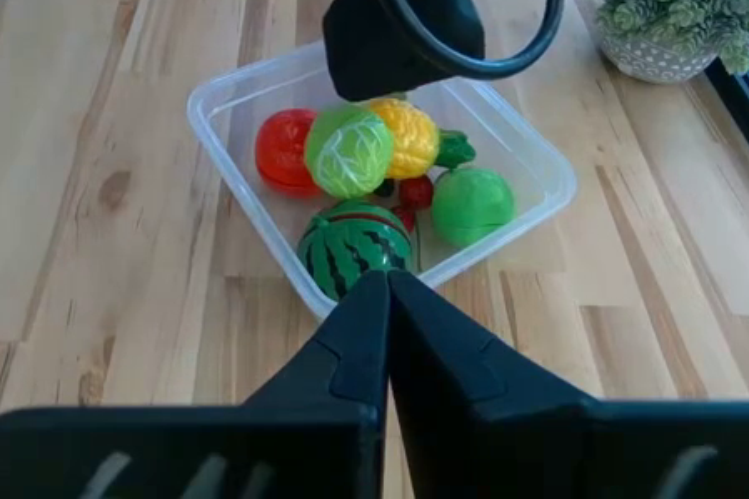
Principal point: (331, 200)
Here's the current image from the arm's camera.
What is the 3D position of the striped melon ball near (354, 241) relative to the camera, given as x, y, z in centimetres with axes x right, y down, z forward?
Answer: [1.0, 2.0, 27.5]
